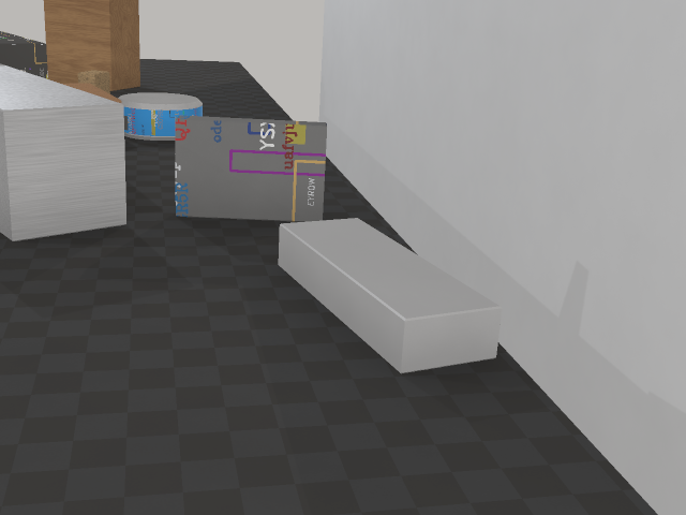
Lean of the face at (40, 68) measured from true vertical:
0°
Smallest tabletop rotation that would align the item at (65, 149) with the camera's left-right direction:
50°
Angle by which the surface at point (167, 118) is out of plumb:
0°
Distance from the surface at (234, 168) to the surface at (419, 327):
247 millimeters
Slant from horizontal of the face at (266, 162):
90°
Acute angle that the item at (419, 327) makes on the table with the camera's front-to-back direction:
26°
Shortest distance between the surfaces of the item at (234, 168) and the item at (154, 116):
246 millimeters
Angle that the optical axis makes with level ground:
18°
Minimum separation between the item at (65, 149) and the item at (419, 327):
122 millimeters
